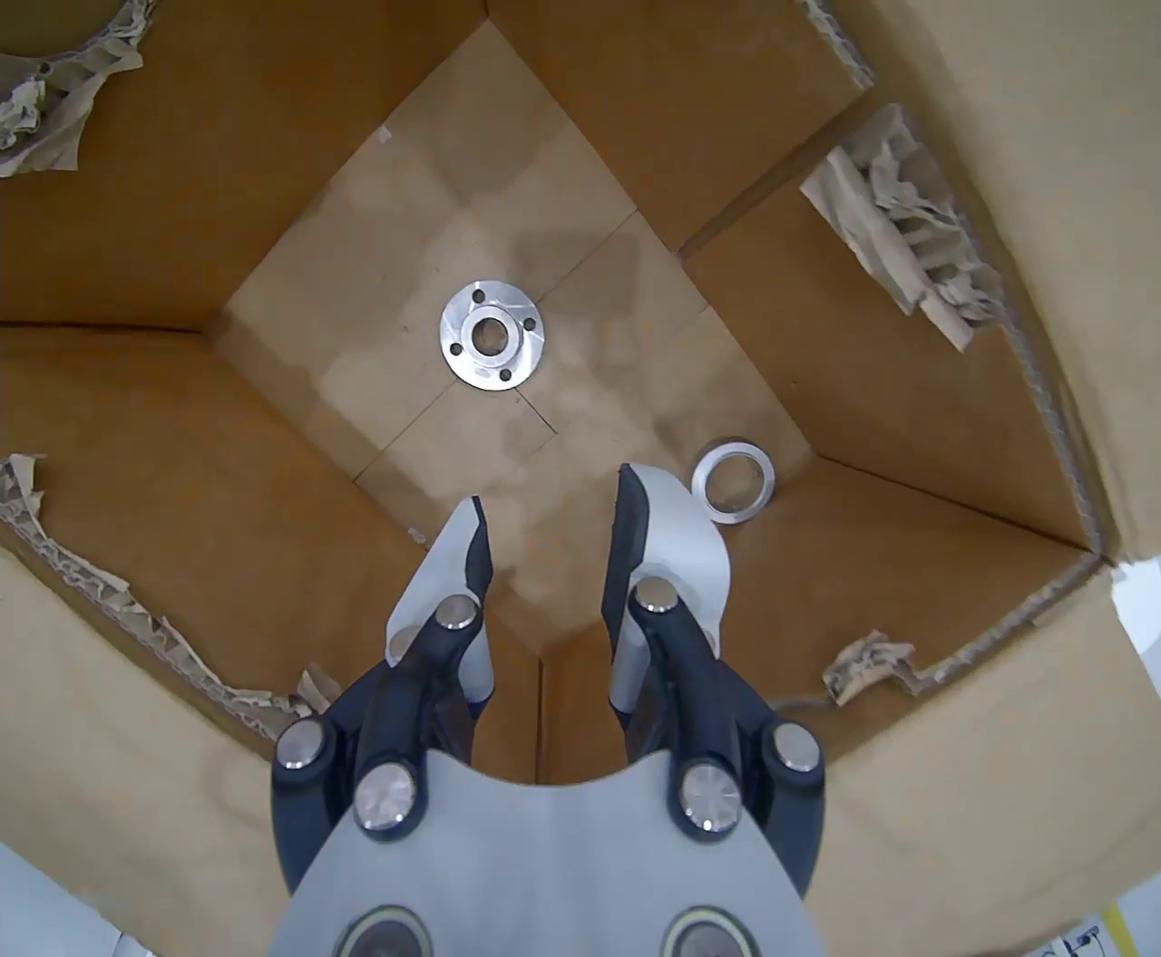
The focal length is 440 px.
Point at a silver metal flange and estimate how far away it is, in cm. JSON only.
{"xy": [490, 327], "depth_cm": 24.7}
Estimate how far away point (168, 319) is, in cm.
20.8
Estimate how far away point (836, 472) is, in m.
0.245
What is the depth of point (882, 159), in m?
0.095
